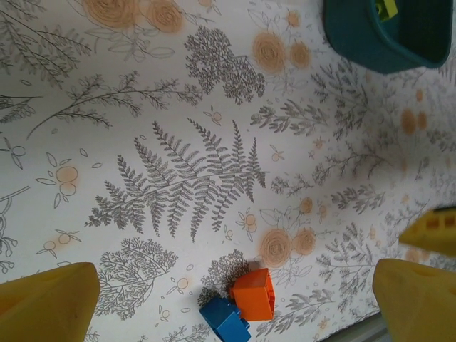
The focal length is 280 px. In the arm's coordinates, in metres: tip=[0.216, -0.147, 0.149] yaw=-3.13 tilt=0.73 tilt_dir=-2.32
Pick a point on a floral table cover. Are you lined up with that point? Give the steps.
Floral table cover: pixel (192, 144)
Where the gripper would land, going straight down: (140, 225)
Offset right in the picture ≈ 0.042 m
Offset up in the picture ≈ 0.065 m
Picture right, in the arm's axes = (cos(yaw), sin(yaw)) = (cos(-3.13), sin(-3.13)) = (-1.000, -0.012)
Picture up, in the arm's axes = (-sin(yaw), cos(yaw)) = (0.012, -1.000)
Move = offset right · picture right + offset up · picture up = 0.042 · (-1.000, -0.012) + 0.065 · (0.012, -1.000) = (-0.041, -0.066) m
Target = tip + move = (0.216, -0.147) + (-0.041, -0.066) = (0.175, -0.213) m
Length of the move = √((-0.041)² + (-0.066)²) = 0.078 m
Lined up (within 0.02 m)? 0.078 ≥ 0.02, so no
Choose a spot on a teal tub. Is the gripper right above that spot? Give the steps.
Teal tub: pixel (414, 39)
Where the gripper would land, going straight down: (140, 225)
Offset right in the picture ≈ 0.342 m
Offset up in the picture ≈ 0.218 m
Picture right, in the arm's axes = (cos(yaw), sin(yaw)) = (cos(-3.13), sin(-3.13)) = (-1.000, -0.012)
Picture up, in the arm's axes = (-sin(yaw), cos(yaw)) = (0.012, -1.000)
Move = offset right · picture right + offset up · picture up = 0.342 · (-1.000, -0.012) + 0.218 · (0.012, -1.000) = (-0.339, -0.222) m
Target = tip + move = (0.216, -0.147) + (-0.339, -0.222) = (-0.123, -0.369) m
Length of the move = √((-0.339)² + (-0.222)²) = 0.405 m
Lined up (within 0.02 m)? 0.405 ≥ 0.02, so no
